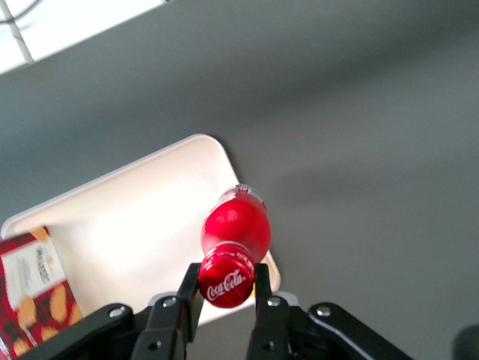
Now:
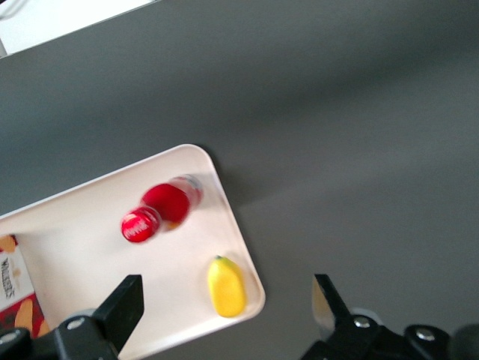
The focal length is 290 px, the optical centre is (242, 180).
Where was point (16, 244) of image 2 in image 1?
[47, 234]
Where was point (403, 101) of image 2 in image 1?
[408, 85]
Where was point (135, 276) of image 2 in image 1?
on the gripper
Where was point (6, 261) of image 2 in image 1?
[40, 250]
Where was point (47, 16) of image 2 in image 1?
[68, 22]
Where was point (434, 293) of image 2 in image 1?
[446, 272]
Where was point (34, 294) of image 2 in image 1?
[65, 280]
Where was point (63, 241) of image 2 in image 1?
[90, 230]
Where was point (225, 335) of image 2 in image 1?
[243, 316]
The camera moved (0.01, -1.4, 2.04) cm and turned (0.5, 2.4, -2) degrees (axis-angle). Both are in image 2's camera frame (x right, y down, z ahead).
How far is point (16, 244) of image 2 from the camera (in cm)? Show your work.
Same point in image 1: (47, 234)
Lens distortion: small
With the camera's turn undone = (47, 234) rotated by (-0.5, -2.4, 2) degrees = (27, 231)
Shift in y = 231 - 244 = -13 px
Pixels from centre = 231 - 180 = 51 px
Depth = (focal length × move down - pixels from centre × move ahead) / shift = (290 × (-1.4) - 51 × 2.04) / (-13) = (-406 - 104.04) / (-13) = -510.04 / (-13) = 39.2 cm
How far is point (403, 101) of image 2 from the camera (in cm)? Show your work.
Same point in image 1: (408, 85)
Lens distortion: small
With the camera's turn undone = (408, 85) rotated by (-0.5, -2.4, 2) degrees = (395, 95)
Shift in x = 395 - 403 = -8 px, too small to triangulate
Depth by eye ≈ 39.7 cm
